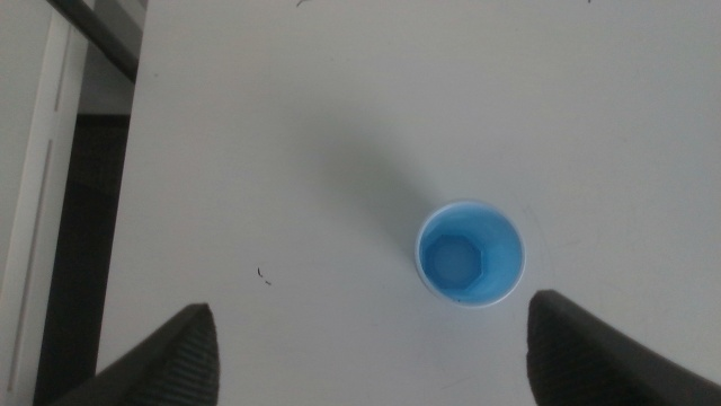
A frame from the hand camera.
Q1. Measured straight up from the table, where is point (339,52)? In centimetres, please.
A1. 0.0

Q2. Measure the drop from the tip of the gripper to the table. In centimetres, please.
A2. 28.6

